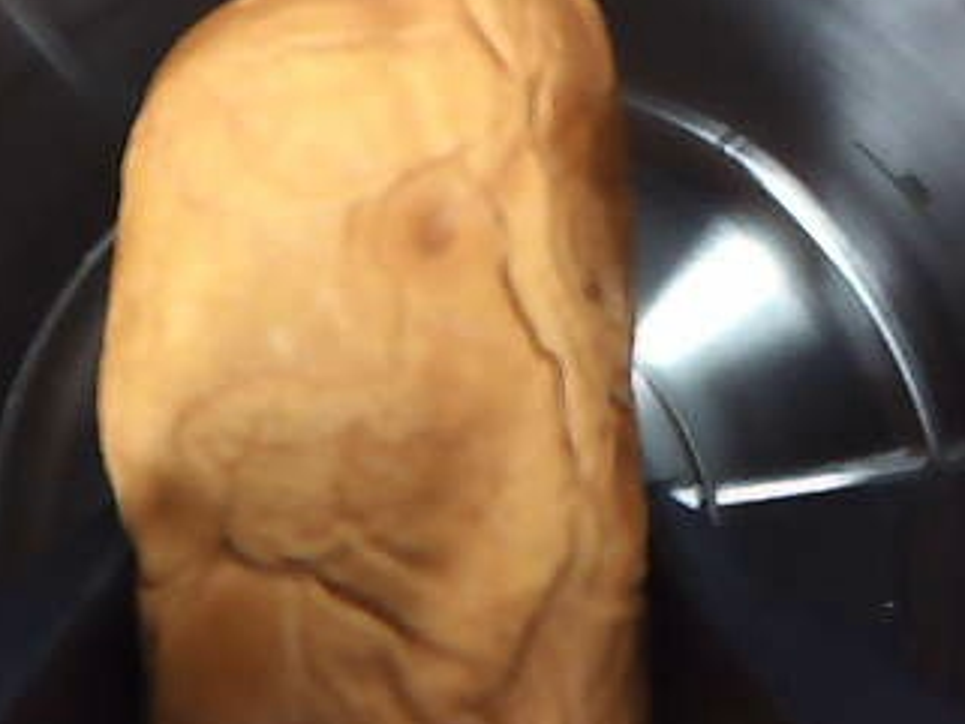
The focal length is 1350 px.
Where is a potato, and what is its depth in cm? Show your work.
Pixel: (380, 431)
Edge pixels: (104, 459), (632, 425)
Span in pixels = sqrt((632 - 104)^2 + (459 - 425)^2) = 529 px
Real span ≈ 4.3 cm
Depth = focal length * real span / span in pixels = 1350 * 4.3 / 529 = 11.0 cm
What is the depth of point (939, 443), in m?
0.164
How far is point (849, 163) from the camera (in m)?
0.156
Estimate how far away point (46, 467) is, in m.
0.172
